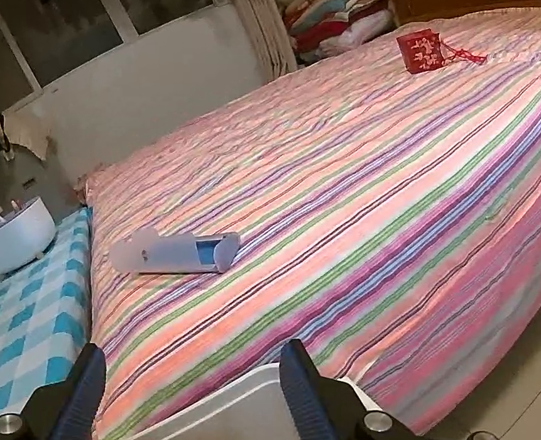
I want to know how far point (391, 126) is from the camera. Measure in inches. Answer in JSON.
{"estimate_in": 22.2}
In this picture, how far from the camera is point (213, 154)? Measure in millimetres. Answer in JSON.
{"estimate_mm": 833}
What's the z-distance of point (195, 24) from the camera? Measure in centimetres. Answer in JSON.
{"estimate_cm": 260.1}
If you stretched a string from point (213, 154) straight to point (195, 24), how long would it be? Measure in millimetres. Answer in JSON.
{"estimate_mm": 2243}
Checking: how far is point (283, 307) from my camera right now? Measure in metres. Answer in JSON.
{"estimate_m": 0.336}
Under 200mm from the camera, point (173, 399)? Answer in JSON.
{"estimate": false}
